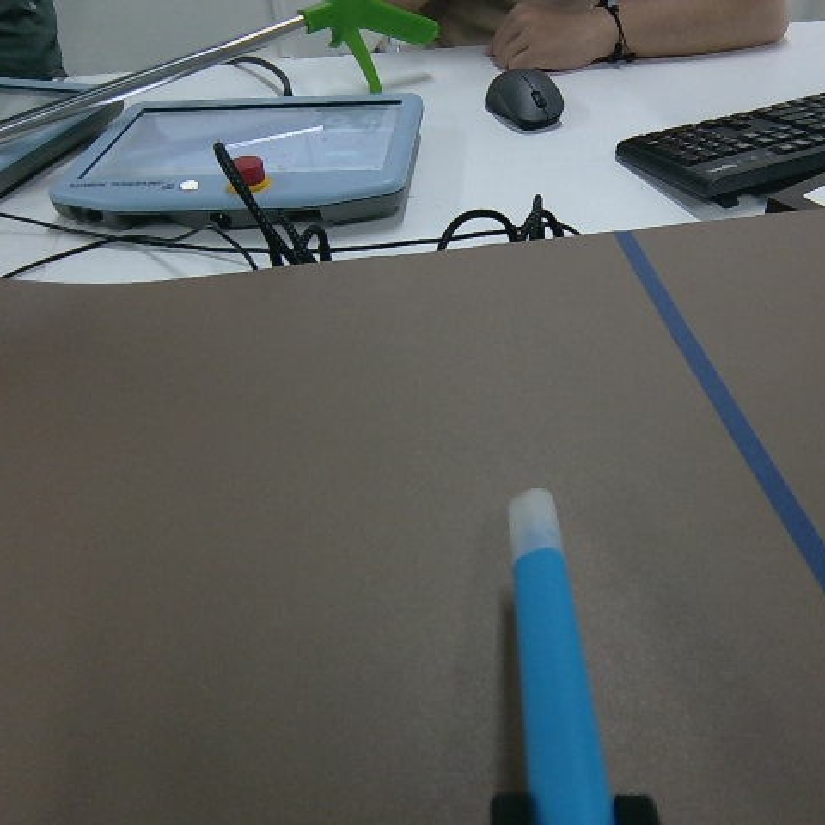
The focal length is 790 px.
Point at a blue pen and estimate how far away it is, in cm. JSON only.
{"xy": [566, 774], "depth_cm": 16.5}
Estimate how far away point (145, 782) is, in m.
0.216
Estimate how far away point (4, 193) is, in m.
0.721
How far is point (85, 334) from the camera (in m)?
0.378
